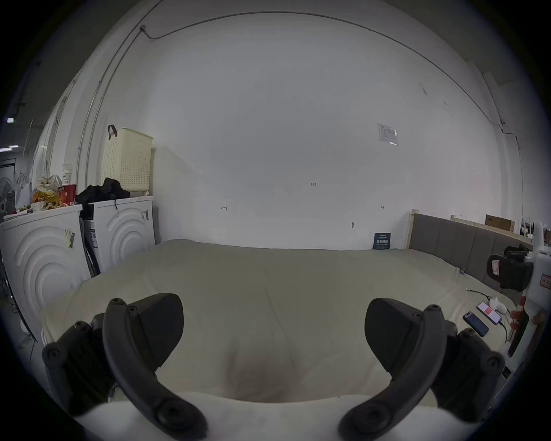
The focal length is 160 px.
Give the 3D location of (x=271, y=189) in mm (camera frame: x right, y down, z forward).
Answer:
(-29, -229, 1146)

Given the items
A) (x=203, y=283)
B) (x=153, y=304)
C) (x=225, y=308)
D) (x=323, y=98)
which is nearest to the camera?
(x=153, y=304)

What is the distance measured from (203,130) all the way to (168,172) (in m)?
0.46

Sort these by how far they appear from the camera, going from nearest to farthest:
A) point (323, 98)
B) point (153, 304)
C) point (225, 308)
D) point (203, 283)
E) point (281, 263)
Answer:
point (153, 304)
point (225, 308)
point (203, 283)
point (281, 263)
point (323, 98)

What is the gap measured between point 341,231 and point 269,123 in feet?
3.21

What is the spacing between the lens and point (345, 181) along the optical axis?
1.13m

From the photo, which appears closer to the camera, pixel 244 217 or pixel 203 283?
pixel 203 283

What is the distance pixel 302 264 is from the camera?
0.87m

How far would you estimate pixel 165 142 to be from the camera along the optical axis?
1.09 m

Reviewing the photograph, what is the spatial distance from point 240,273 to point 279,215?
1.868ft

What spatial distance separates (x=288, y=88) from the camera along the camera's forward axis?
101.1 cm

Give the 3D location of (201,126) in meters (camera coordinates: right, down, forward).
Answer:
(-0.592, -0.760, 1.073)

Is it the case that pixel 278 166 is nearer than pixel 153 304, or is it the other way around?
pixel 153 304

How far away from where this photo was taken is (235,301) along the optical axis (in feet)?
1.67

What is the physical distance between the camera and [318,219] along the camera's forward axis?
3.848 feet

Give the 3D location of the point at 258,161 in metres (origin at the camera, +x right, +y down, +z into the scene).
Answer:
(-0.122, -0.429, 1.116)

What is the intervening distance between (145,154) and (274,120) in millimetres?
1059

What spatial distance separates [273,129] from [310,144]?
296 mm

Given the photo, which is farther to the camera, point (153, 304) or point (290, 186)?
point (290, 186)

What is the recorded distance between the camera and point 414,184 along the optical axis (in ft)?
3.62

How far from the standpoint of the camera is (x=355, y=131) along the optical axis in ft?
3.47

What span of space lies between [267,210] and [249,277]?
23.07 inches

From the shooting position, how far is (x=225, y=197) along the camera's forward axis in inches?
45.67
